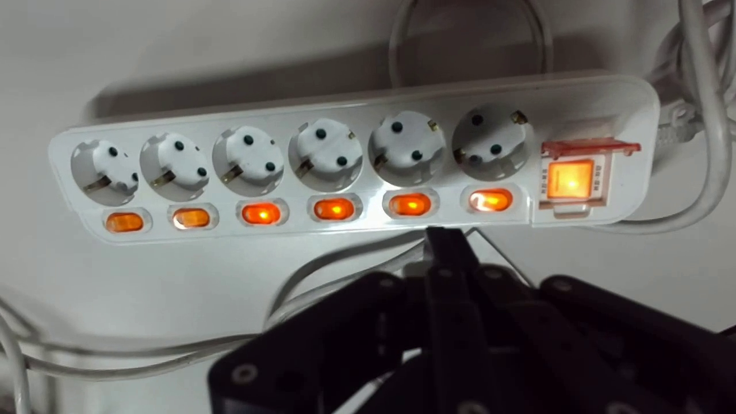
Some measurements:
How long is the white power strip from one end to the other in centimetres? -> 31.3 centimeters
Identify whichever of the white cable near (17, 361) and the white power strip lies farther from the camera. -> The white cable
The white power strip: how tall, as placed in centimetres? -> 6.2 centimeters
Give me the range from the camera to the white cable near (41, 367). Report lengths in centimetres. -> 32.4 centimeters
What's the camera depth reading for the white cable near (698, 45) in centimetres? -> 18.3 centimeters
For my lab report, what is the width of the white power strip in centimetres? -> 7.4 centimeters
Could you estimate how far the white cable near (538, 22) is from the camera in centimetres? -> 23.2 centimeters
